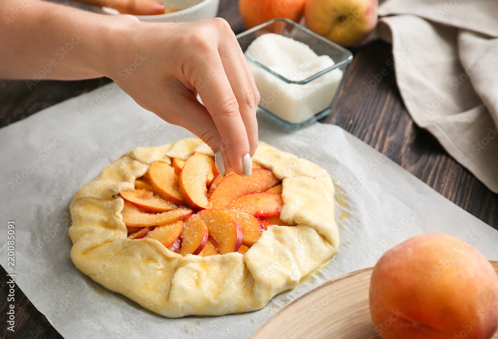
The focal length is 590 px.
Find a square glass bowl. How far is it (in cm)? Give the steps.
Position in the image: (297, 91)
Opposite edges: (271, 20), (317, 120)
Size in the image = √((317 − 271)² + (120 − 20)²) = 110 px
Actual size ≈ 11.4 cm
Depth = focal length × actual size ÷ size in the image = 590 × 11.4 ÷ 110 = 61.1 cm
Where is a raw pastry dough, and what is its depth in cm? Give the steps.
Position in the image: (194, 272)
Opposite edges: (73, 246), (338, 236)
Size in the image = √((338 − 73)² + (246 − 236)²) = 265 px
Actual size ≈ 21.4 cm
Depth = focal length × actual size ÷ size in the image = 590 × 21.4 ÷ 265 = 47.6 cm
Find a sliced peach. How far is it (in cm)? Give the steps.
Position in the image: (241, 186)
Opposite edges: (209, 198), (274, 175)
Size in the image = √((274 − 209)² + (198 − 175)²) = 69 px
Actual size ≈ 6.1 cm
Depth = focal length × actual size ÷ size in the image = 590 × 6.1 ÷ 69 = 52.2 cm
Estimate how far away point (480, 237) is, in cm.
51.2
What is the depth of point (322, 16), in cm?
68.3
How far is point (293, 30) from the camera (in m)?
0.667
